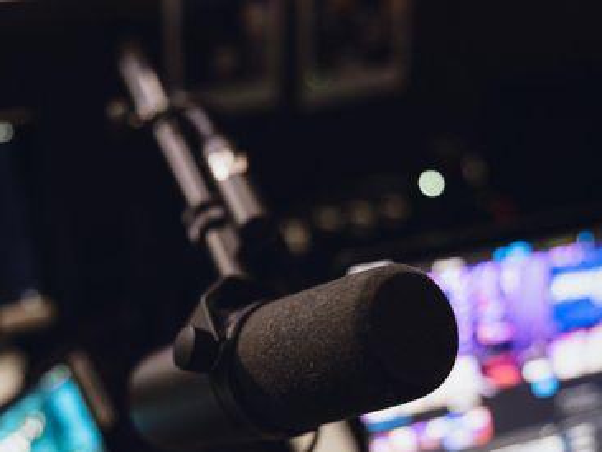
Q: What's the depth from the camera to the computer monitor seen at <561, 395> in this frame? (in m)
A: 1.198 m
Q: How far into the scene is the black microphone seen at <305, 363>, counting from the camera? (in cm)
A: 85.3 cm
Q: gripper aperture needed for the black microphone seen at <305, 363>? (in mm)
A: 63 mm
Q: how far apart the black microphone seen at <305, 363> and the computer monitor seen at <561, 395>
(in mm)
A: 390 mm
